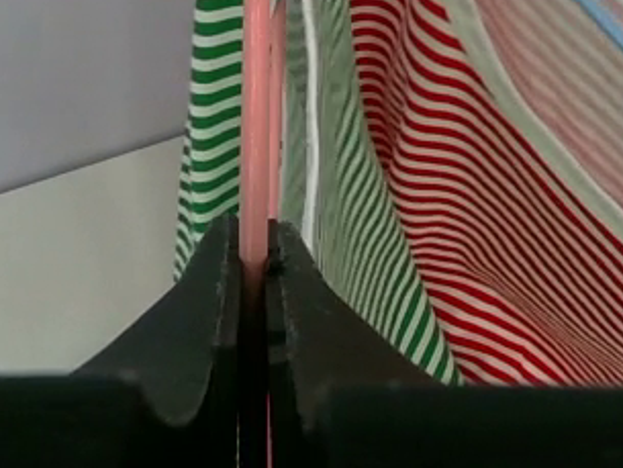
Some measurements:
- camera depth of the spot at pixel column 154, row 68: 50.8 centimetres
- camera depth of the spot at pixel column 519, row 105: 28.9 centimetres
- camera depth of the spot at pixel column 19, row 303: 53.6 centimetres
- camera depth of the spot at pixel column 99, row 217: 56.2 centimetres
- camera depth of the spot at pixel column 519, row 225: 34.1 centimetres
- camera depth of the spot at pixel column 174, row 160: 58.0 centimetres
